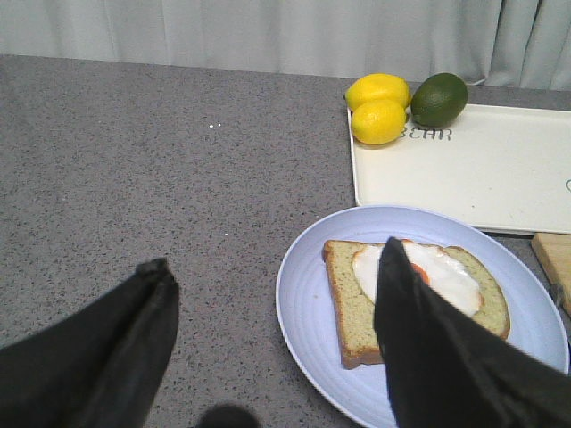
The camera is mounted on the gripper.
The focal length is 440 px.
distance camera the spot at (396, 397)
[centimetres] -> 10.1cm
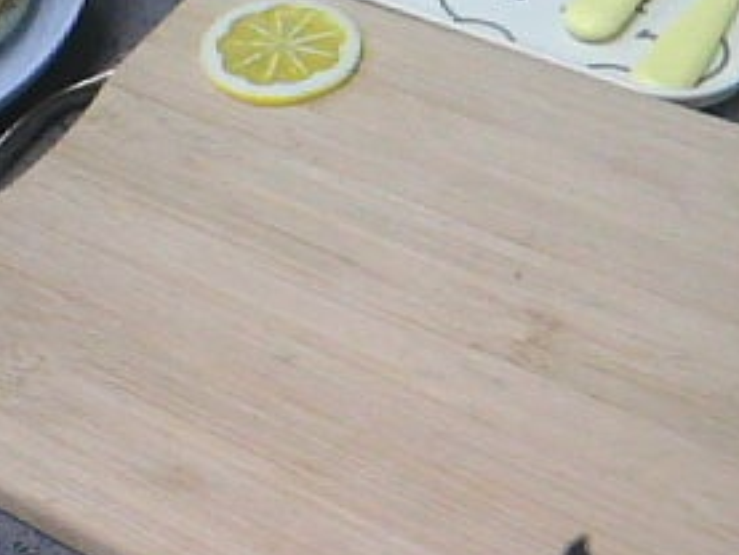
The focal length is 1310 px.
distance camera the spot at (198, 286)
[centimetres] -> 40.9cm
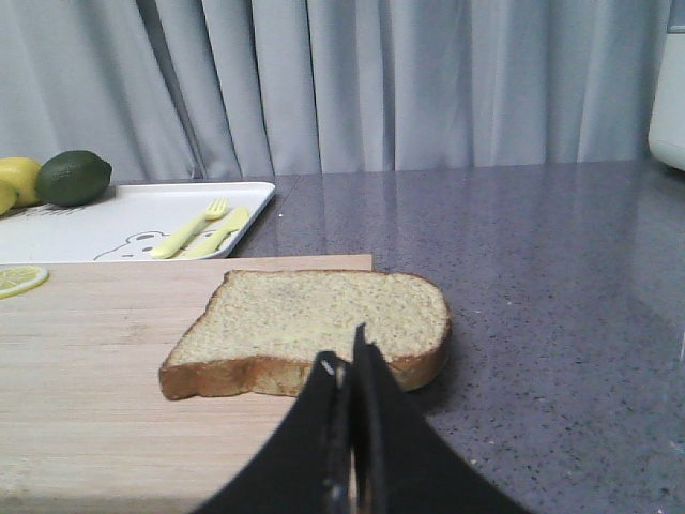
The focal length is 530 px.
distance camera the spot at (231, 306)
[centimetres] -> 31.2cm
